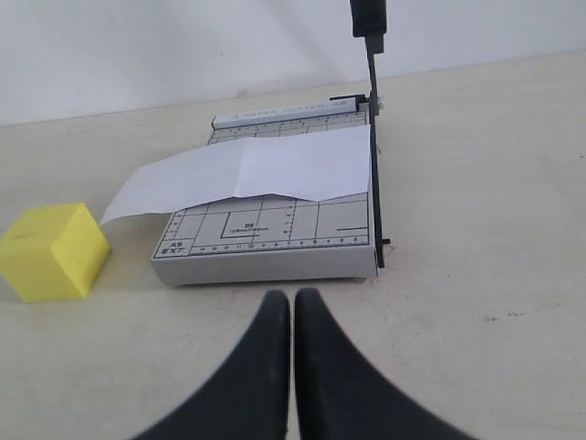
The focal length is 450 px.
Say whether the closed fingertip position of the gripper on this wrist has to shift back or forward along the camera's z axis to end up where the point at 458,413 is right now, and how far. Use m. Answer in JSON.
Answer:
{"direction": "forward", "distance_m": 0.136}

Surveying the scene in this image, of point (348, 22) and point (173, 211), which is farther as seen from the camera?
point (348, 22)

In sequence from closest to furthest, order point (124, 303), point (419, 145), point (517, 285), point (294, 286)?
point (517, 285) → point (294, 286) → point (124, 303) → point (419, 145)

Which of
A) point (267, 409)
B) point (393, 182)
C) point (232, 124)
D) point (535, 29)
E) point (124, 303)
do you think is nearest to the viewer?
point (267, 409)

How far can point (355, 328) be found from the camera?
31.4cm

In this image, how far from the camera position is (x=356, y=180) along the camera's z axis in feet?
1.25

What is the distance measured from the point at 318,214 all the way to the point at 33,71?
1.851ft

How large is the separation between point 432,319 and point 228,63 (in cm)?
46.1

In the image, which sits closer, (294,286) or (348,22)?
(294,286)

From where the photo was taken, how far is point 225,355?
319 millimetres

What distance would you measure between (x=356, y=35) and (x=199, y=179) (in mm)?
216

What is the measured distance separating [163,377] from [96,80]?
51.5 cm

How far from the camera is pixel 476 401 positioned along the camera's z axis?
0.852 ft

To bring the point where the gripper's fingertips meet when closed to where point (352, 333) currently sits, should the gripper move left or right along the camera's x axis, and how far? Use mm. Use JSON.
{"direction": "right", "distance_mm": 42}

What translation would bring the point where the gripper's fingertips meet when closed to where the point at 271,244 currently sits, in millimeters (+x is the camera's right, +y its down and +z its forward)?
(-15, 1, 221)

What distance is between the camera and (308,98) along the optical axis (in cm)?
61.0

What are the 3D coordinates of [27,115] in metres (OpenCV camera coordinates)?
(-0.430, -0.139, 0.743)

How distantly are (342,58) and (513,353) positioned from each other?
1.430 ft

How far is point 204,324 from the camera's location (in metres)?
0.34

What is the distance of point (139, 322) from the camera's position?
1.181 ft

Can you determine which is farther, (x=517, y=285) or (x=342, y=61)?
(x=342, y=61)

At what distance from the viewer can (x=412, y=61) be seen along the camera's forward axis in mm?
592

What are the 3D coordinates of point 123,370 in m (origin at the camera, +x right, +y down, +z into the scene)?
(-0.121, 0.122, 0.327)

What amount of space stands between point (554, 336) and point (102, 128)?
62.4cm

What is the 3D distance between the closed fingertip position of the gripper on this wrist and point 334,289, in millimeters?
229

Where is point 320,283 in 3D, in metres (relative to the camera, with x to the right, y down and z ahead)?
(0.022, 0.065, 0.351)

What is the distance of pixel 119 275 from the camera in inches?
16.11
